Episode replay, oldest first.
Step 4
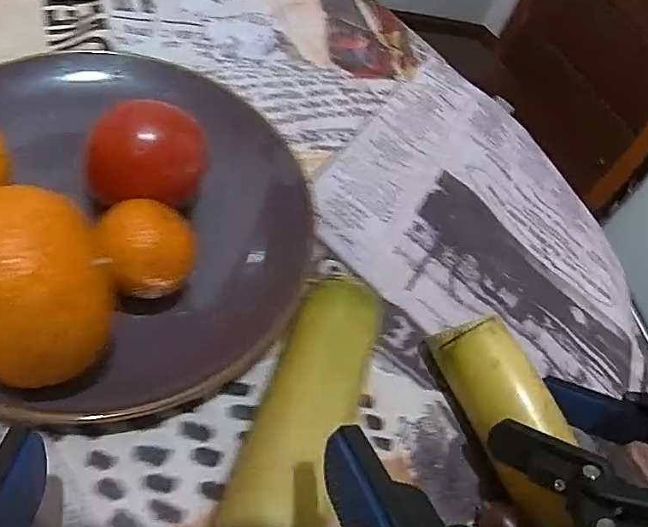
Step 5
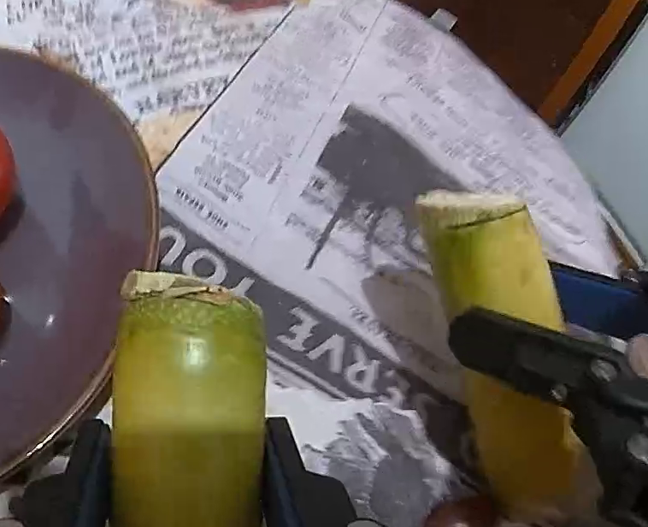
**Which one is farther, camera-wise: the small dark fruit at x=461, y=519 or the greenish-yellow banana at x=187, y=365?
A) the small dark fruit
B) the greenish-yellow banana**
A

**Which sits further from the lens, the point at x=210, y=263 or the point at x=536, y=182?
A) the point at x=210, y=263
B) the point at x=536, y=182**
B

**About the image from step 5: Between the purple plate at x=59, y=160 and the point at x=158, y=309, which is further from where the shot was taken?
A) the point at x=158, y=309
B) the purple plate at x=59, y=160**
B

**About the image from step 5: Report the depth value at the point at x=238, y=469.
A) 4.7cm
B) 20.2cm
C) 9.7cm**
C

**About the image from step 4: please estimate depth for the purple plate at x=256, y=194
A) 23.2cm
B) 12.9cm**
A

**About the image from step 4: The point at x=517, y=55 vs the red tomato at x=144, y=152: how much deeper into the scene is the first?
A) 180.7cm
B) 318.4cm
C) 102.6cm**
A

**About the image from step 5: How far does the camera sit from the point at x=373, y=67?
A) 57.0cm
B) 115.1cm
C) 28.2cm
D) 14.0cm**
C

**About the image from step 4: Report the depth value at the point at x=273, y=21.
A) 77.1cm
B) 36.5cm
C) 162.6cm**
B

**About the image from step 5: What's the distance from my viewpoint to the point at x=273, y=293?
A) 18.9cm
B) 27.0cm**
A

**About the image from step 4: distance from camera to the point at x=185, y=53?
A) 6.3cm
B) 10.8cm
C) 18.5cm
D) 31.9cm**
D

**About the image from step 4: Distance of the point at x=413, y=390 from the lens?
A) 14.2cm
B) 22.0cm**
B

